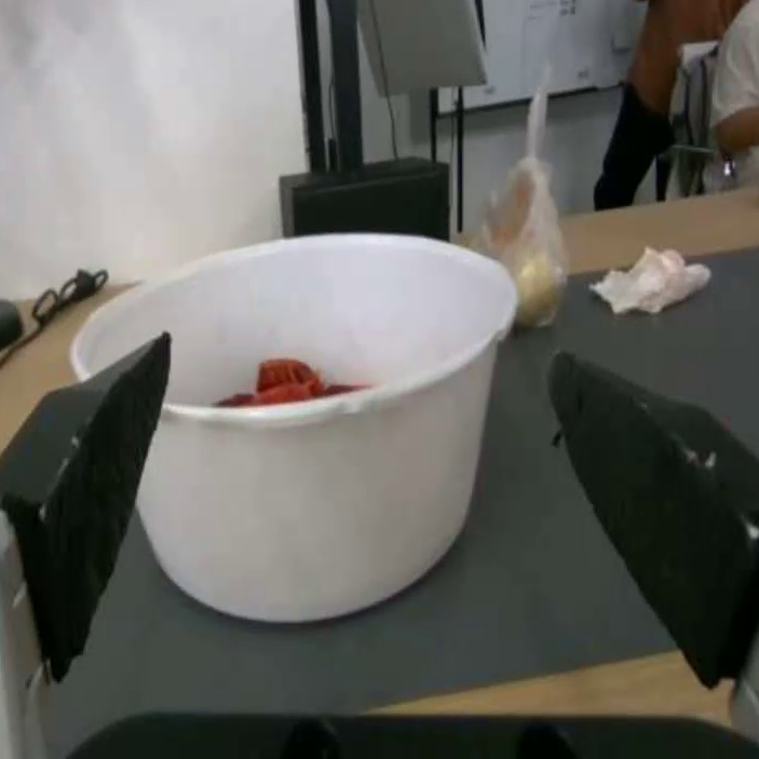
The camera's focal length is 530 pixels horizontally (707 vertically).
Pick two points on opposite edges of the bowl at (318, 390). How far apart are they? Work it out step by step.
Physical size ≈ 22.1 cm
Opposite edges: (260, 245), (399, 590)
Size in the image = √((399 - 260)² + (590 - 245)²) = 372 px
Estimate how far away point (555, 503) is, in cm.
28.8
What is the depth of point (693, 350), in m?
0.41
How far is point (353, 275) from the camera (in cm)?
38.3
